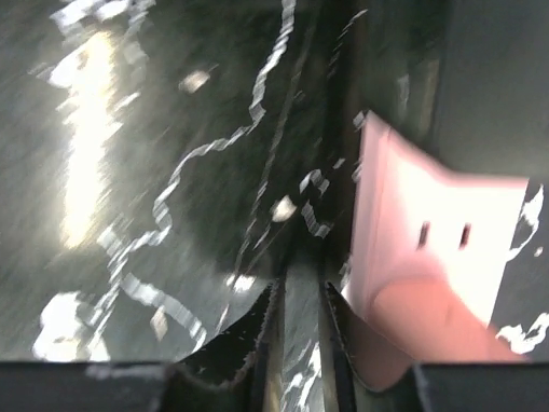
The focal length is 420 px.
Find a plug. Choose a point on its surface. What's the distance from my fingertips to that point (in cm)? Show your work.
Where the fingertips would meet: pixel (300, 290), depth: about 14.9 cm
Plug: pixel (428, 220), depth: about 14.8 cm
Ahead = object depth - fingertip depth = 14.8 - 14.9 = -0.1 cm
Right of the fingertips: about 4.5 cm
Down from the fingertips: about -2.5 cm
Total distance = sqrt(ahead^2 + right^2 + down^2) = sqrt((-0.1)^2 + 4.5^2 + (-2.5)^2) = 5.1 cm
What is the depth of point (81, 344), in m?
0.162
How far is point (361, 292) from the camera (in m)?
0.157
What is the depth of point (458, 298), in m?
0.153
